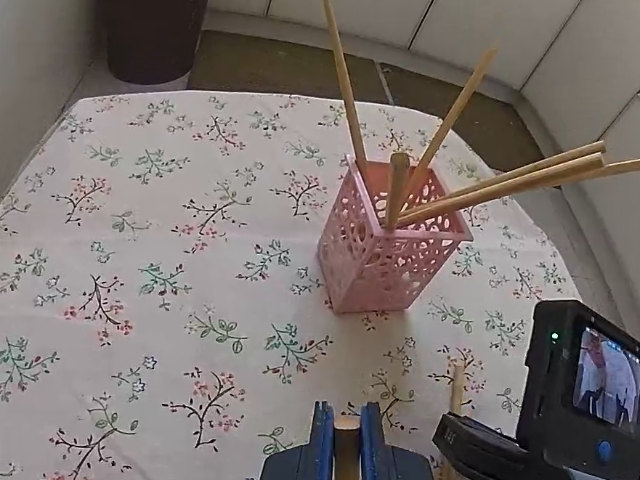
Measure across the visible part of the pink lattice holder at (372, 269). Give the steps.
Physical size ≈ 9.3 cm
Opposite edges: (329, 214), (427, 283)
Apparent size = √((427 − 329)² + (283 − 214)²) = 120 px
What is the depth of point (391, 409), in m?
0.330
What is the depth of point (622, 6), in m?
0.816
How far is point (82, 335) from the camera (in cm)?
27.5
